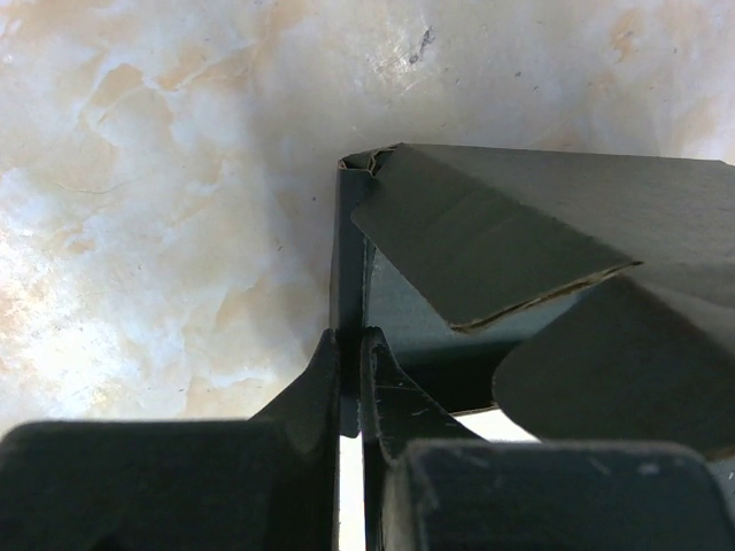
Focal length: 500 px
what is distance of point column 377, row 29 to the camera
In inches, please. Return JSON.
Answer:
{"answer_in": 5.6}
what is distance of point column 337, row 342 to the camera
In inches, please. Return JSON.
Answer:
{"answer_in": 5.2}
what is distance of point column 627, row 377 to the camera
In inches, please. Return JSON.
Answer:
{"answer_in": 3.0}
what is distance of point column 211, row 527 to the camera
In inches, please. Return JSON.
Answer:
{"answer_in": 1.2}
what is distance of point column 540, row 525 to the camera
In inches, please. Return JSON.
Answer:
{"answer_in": 1.2}
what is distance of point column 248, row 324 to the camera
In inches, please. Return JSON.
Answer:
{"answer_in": 6.3}
